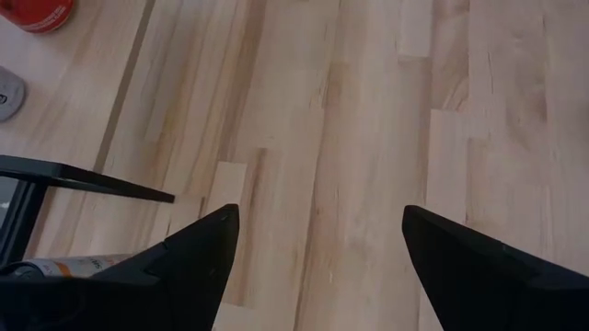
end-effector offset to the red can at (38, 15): 0.261 m to the left / 0.097 m up / 0.222 m forward
